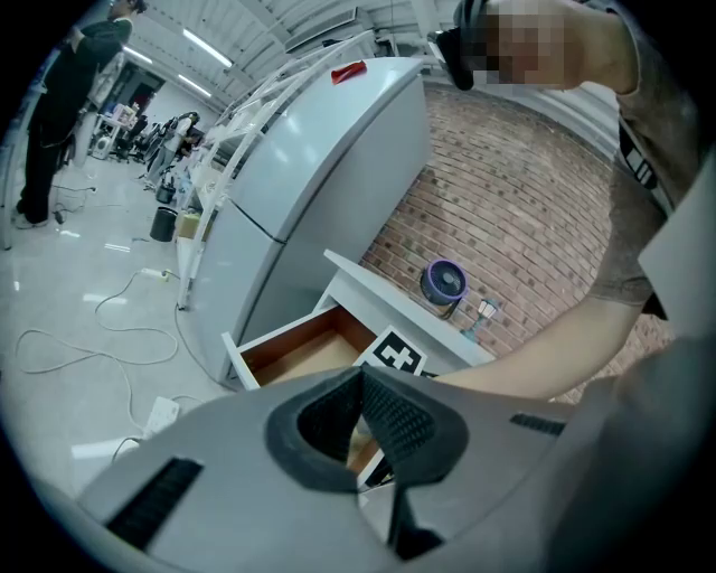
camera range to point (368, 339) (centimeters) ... 43.8
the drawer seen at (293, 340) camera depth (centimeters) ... 37.2
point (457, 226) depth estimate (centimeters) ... 76.9
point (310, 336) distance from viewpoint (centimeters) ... 42.6
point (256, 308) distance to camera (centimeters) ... 50.8
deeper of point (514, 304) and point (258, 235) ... point (514, 304)
